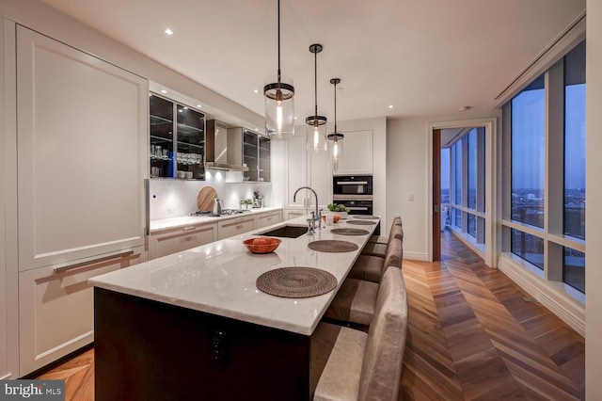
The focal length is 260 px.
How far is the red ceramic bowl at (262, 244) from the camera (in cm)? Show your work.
Edges: (243, 242), (281, 242)
True size ~ 24.4 cm
Size in the image = 281 - 243 = 38 px
Distance from the camera = focal length * true size / size in the image = 260 * 24.4 / 38 = 166.9 cm
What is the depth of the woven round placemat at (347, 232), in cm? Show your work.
Edges: (330, 231), (368, 232)
True size ~ 35.5 cm
Size in the image = sqrt((368 - 330)**2 + (232 - 231)**2) = 38 px
Distance from the camera = focal length * true size / size in the image = 260 * 35.5 / 38 = 242.9 cm
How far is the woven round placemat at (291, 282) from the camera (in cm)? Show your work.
Edges: (255, 282), (337, 282)
True size ~ 36.3 cm
Size in the image = 337 - 255 = 82 px
Distance from the camera = focal length * true size / size in the image = 260 * 36.3 / 82 = 115.1 cm
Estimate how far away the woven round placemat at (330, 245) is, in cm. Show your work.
Edges: (307, 246), (358, 246)
True size ~ 36.5 cm
Size in the image = 358 - 307 = 51 px
Distance from the camera = focal length * true size / size in the image = 260 * 36.5 / 51 = 186.1 cm
